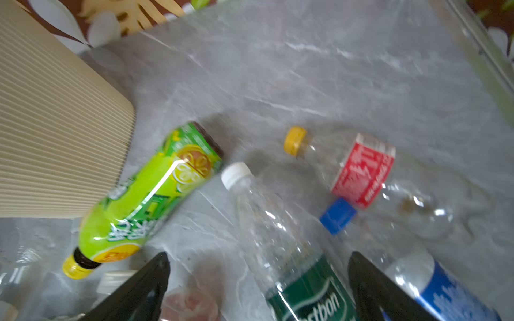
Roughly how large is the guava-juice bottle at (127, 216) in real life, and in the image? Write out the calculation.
True span ≈ 21.0 cm
Endpoints: (66, 275), (210, 137)
Span in pixels = √((210 - 66)² + (275 - 137)²) = 199 px
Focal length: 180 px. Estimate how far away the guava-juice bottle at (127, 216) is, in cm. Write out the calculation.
Depth = focal length · true span / span in pixels = 180 · 21.0 / 199 = 19.0 cm
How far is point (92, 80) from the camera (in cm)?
24.5
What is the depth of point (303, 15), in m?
0.299
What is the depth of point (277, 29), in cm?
30.2
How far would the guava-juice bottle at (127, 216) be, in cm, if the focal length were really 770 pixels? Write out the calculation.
Depth = focal length · true span / span in pixels = 770 · 21.0 / 199 = 81.3 cm
